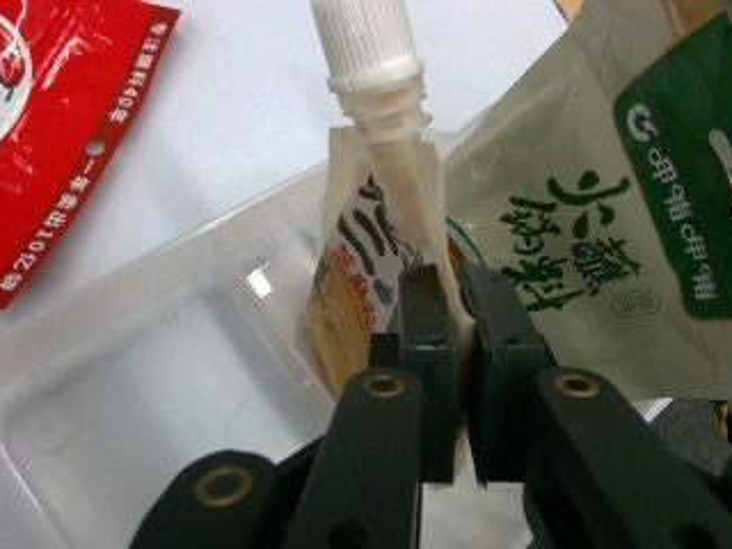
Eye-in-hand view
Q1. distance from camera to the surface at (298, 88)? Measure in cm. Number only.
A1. 26.3

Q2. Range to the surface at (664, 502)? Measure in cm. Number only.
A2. 4.8

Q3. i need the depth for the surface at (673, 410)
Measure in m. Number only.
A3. 1.001

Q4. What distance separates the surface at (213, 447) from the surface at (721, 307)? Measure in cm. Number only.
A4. 19.5

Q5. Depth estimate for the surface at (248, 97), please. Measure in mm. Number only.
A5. 255

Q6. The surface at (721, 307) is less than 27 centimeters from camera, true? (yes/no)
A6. Yes.

